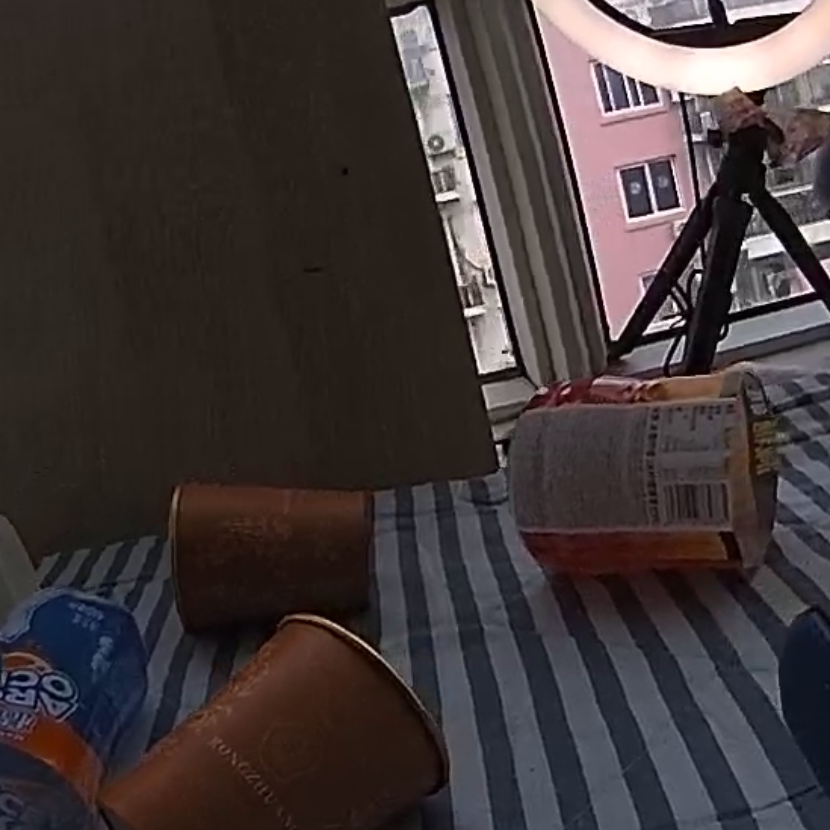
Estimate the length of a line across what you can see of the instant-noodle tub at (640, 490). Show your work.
Real size ≈ 7.7 cm
Opposite edges: (638, 380), (646, 572)
Size in the image = √((646 − 638)² + (572 − 380)²) = 192 px
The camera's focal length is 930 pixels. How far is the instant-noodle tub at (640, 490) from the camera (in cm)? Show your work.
Depth = focal length × real size / size in the image = 930 × 7.7 / 192 = 37.3 cm
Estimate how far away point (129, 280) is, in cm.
58.6
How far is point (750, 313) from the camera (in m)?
0.69
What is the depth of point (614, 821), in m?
0.24
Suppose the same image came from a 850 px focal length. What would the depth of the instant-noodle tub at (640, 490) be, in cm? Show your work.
Depth = focal length × real size / size in the image = 850 × 7.7 / 192 = 34.1 cm
